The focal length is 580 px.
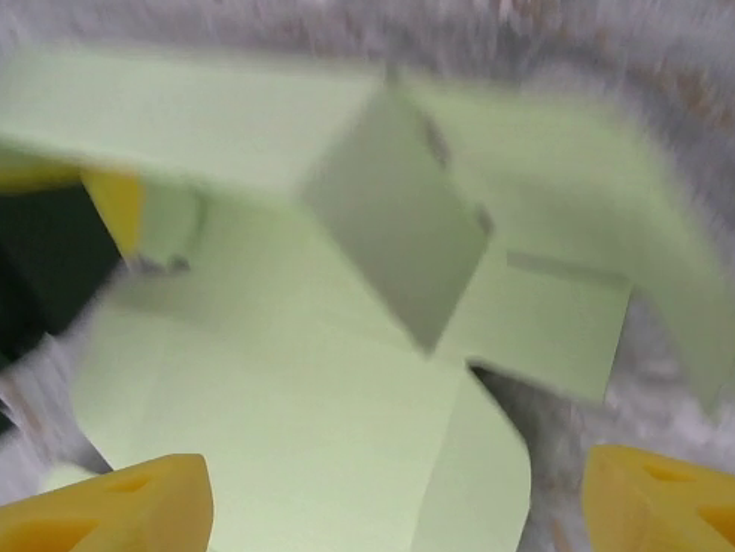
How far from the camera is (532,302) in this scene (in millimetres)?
208

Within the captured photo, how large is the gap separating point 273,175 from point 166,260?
181mm

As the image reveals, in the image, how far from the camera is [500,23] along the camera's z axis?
25.2 cm

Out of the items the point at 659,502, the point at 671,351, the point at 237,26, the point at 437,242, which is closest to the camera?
the point at 659,502

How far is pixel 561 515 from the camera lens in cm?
19.5

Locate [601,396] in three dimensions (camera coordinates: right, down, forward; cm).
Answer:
(7.9, 4.1, 19.5)

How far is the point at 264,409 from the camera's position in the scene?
0.24 meters

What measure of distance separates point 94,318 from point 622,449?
0.916ft

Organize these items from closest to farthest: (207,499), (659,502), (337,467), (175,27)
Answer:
1. (659,502)
2. (207,499)
3. (337,467)
4. (175,27)

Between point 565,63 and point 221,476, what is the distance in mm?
221

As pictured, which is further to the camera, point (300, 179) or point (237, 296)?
point (237, 296)

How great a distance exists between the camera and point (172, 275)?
282 millimetres

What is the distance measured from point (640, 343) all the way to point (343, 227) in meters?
0.14

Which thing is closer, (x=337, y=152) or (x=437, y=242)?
(x=337, y=152)

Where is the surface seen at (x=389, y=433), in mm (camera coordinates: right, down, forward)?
(8, 57, 214)

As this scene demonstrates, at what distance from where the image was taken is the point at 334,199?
0.11m

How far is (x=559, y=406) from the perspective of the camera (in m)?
0.20

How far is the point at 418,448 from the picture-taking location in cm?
20.9

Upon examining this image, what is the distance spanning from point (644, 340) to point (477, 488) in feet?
0.25

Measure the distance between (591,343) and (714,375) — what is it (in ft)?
0.13

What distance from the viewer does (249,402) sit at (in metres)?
0.24

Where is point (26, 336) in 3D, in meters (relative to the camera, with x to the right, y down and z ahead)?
(-0.118, 0.021, 0.205)

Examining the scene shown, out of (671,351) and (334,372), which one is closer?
(671,351)
